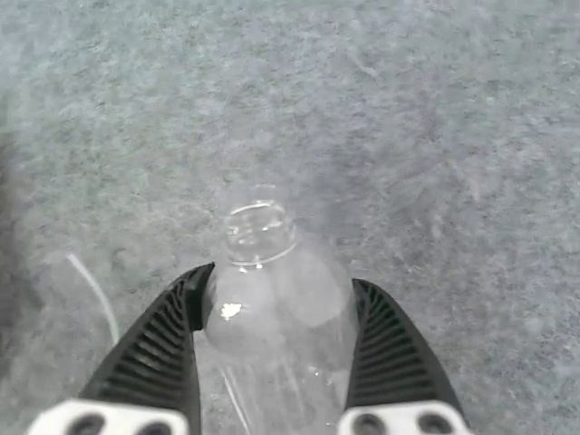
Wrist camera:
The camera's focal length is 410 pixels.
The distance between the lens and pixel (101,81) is 0.29 meters.
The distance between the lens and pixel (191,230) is 0.25 meters.
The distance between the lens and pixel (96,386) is 0.08 meters.
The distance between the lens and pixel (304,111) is 0.27 meters.
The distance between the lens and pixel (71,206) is 0.26 meters.
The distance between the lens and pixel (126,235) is 0.25 meters.
